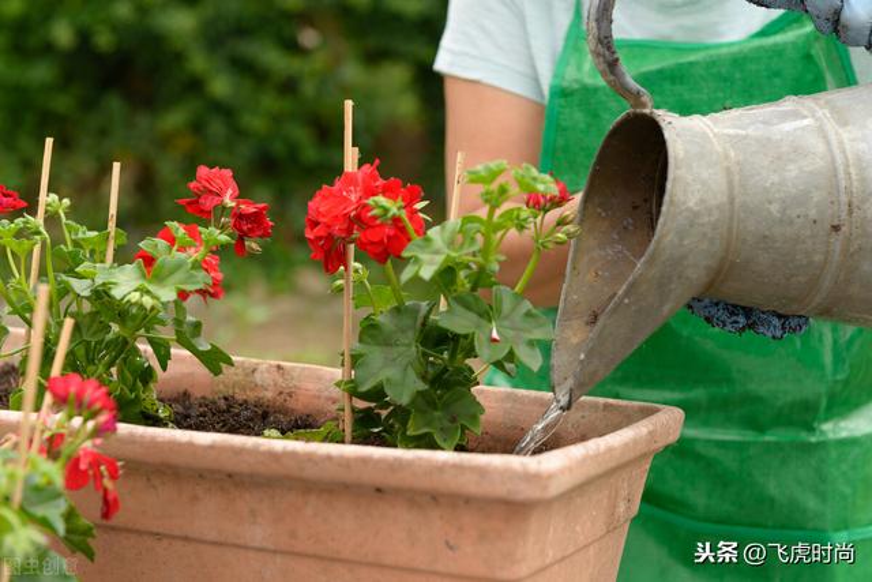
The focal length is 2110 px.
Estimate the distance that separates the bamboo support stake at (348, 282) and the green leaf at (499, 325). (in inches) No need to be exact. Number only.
6
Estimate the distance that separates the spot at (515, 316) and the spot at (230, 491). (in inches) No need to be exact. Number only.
10
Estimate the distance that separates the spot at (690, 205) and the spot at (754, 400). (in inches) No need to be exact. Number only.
27
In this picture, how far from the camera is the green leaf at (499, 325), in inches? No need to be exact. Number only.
66
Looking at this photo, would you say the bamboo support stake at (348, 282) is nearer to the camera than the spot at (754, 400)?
yes
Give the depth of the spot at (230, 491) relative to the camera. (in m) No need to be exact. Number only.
1.63
